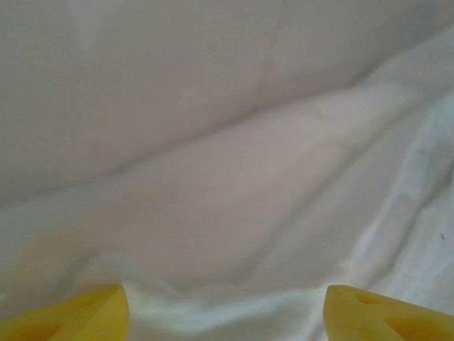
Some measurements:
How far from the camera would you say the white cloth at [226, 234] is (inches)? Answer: 5.3 inches
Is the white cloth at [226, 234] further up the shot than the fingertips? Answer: yes
